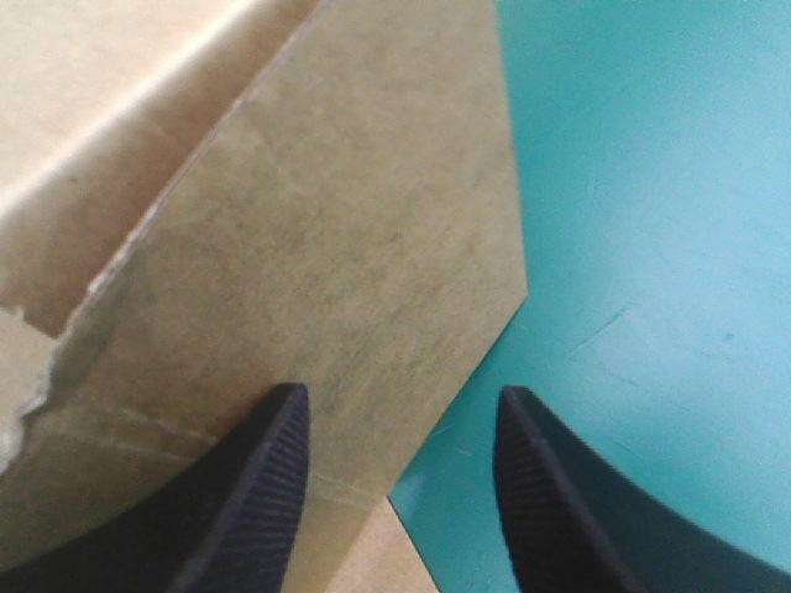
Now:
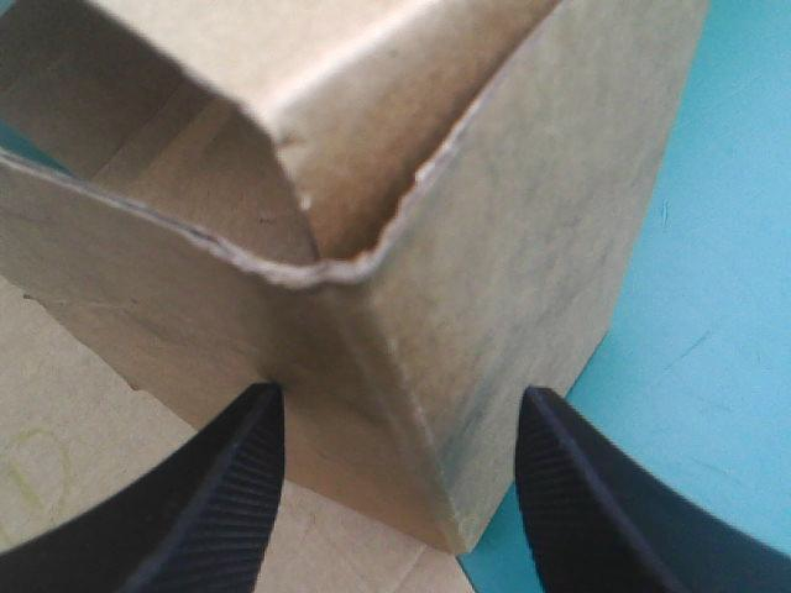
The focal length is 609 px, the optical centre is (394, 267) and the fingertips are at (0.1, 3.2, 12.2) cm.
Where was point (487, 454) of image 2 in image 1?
[362, 431]
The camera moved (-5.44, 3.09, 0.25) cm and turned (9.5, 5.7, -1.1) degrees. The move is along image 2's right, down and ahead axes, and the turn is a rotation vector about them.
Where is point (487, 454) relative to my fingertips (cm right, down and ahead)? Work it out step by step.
Same point in image 1: (362, 431)
Lens distortion: small
Without the rotation = (362, 431) rotated by (-9.5, -5.7, 1.1) degrees = (292, 547)
Parallax in x = 292 - 487 = -195 px
Pixels from centre = 292 - 394 = -102 px
Depth = (focal length · move right - pixels from centre · move ahead) / parallax = (609 · (-5.44) - (-102) · 0.25) / (-195) = (-3312.96 - (-25.5)) / (-195) = -3287.46 / (-195) = 16.9 cm
Right of the camera = (x - centre x) · depth / focal length = (487 - 394) · 16.9 / 609 = 2.6 cm
Down from the camera = (y - centre y) · depth / focal length = (454 - 267) · 16.9 / 609 = 5.2 cm
From the fingertips = (right, down, depth) - fingertips = (2.6, 5.2, 16.9) - (0.1, 3.2, 12.2) = (2.5, 2.0, 4.7) cm
Between the fingers? no
